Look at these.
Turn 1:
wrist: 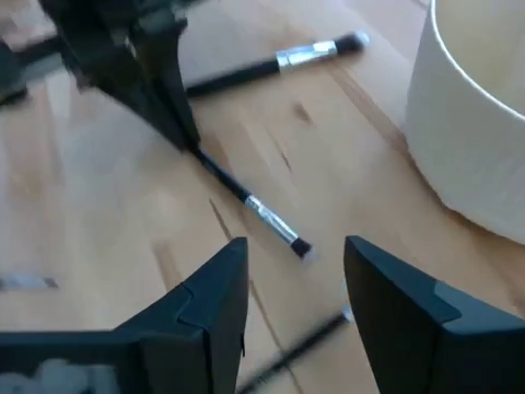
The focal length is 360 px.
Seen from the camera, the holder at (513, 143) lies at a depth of 5.0 inches.
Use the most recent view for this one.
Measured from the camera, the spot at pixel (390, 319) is 3.0 inches away.
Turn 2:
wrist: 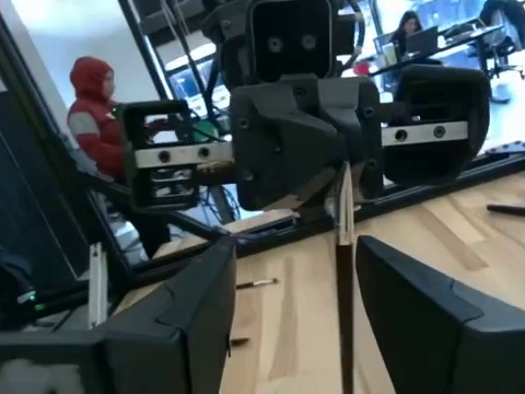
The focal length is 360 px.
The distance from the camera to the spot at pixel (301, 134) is 5.2 inches.
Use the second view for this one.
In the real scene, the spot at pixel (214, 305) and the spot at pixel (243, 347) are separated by 14.2 inches, point to point.
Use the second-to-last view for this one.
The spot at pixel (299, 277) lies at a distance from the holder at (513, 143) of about 4.7 inches.
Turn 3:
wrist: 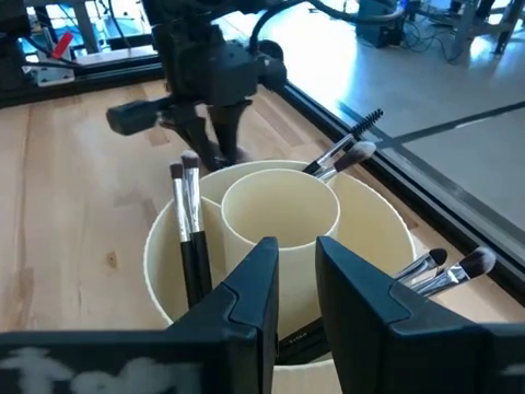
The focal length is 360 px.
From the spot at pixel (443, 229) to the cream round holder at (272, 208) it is 7.4 inches.
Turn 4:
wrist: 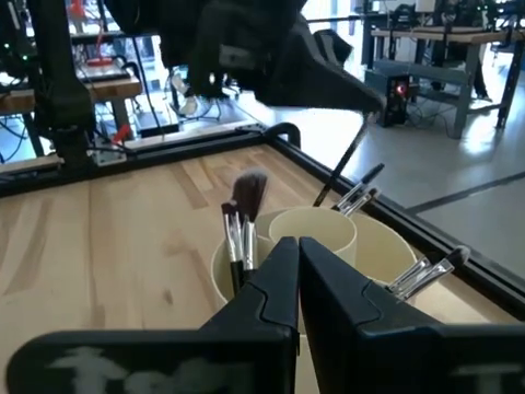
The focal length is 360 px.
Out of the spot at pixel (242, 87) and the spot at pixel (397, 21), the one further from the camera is the spot at pixel (397, 21).
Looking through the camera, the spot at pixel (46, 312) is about 14.1 inches away.
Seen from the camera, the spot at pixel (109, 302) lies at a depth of 14.4 inches.
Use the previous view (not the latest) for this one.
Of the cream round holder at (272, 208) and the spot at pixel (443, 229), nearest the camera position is the cream round holder at (272, 208).
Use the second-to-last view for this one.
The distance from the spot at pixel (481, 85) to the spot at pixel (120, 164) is 113.2 inches.
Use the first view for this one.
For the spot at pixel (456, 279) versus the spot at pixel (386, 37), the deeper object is the spot at pixel (386, 37).
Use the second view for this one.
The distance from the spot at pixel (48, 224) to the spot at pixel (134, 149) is 135.4 inches.
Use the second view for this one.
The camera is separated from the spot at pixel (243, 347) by 16.0 inches.
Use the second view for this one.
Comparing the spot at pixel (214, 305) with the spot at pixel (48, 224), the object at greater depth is the spot at pixel (48, 224).
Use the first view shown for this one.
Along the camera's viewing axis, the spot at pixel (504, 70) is 6.5 inches out.
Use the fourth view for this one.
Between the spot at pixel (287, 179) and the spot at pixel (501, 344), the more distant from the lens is the spot at pixel (287, 179).
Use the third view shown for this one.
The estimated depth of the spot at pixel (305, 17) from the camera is 152.4 inches.
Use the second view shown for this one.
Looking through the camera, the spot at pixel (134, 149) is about 7.0 inches away.
